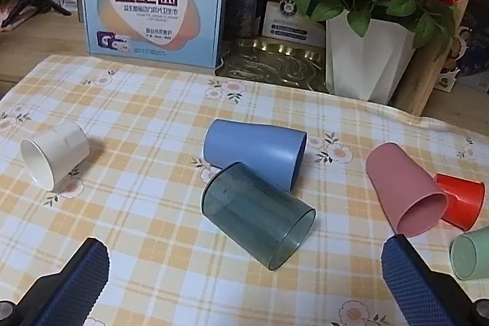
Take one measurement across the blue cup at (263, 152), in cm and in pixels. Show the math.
Real size ≈ 11.0 cm
Endpoints: (205, 135), (301, 163)
Size in the image = √((301 − 205)² + (163 − 135)²) = 100 px
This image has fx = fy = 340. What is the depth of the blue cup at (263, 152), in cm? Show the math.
Depth = focal length × real size / size in the image = 340 × 11.0 / 100 = 37.4 cm
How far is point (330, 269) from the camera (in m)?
0.324
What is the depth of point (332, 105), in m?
0.535
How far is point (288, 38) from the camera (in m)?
0.768
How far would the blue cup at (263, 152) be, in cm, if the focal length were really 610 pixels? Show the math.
Depth = focal length × real size / size in the image = 610 × 11.0 / 100 = 67.1 cm
